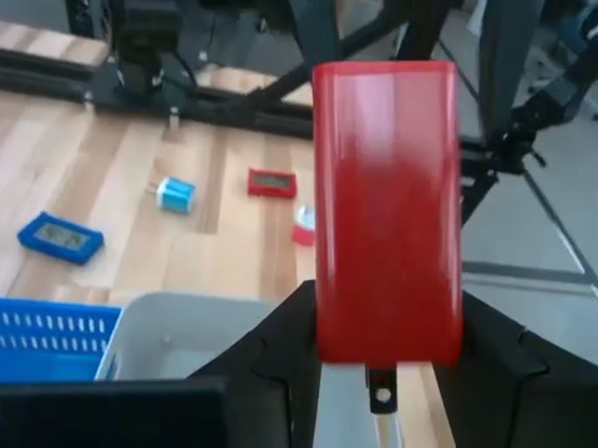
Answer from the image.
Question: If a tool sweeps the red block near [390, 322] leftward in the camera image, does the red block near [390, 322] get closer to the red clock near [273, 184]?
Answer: yes

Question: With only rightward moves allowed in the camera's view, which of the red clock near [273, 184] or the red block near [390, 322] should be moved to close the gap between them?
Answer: the red clock

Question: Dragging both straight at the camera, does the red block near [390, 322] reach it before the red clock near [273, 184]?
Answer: yes

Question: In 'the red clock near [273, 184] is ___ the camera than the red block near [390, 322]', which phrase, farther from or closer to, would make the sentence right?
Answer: farther from

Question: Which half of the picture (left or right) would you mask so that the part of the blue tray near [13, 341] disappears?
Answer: left

